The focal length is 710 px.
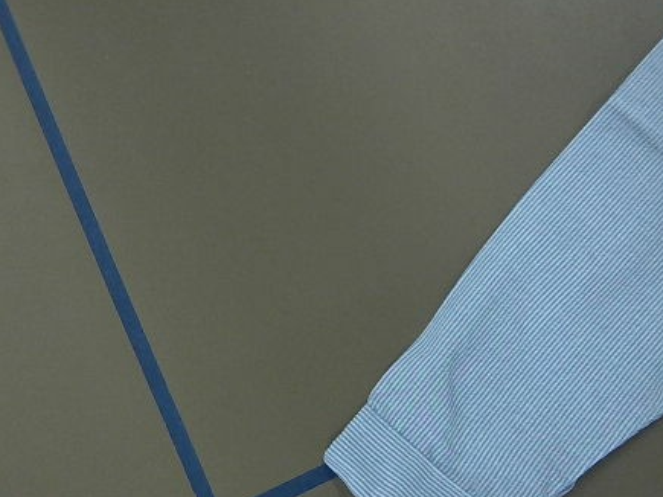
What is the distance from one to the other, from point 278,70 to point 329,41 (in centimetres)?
3.8

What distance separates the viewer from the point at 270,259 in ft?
1.418

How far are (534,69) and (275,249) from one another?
0.648 feet

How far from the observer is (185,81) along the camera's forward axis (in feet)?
1.497

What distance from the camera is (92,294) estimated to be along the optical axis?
432mm

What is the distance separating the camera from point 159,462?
41.1 cm

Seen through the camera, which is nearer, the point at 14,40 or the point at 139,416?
the point at 139,416

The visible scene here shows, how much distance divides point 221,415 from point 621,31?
0.344 m

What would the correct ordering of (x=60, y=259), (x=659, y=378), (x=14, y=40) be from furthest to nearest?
(x=14, y=40), (x=60, y=259), (x=659, y=378)

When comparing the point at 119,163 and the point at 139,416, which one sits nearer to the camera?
the point at 139,416

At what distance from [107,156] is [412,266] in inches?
7.94

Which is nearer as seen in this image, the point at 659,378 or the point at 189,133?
the point at 659,378

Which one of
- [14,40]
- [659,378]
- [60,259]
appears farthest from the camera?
[14,40]

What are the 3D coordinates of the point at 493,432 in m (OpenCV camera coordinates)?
(0.093, 0.106, 0.404)

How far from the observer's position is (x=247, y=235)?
436 mm

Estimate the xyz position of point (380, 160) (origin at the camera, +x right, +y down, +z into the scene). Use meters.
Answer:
(0.030, -0.054, 0.442)

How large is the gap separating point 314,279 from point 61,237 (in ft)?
0.519

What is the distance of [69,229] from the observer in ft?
1.445

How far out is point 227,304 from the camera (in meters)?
0.428

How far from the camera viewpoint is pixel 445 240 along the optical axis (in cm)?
43.2

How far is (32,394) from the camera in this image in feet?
1.383

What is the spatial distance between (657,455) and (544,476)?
71 millimetres

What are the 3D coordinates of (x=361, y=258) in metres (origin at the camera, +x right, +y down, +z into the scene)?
(0.019, 0.006, 0.431)
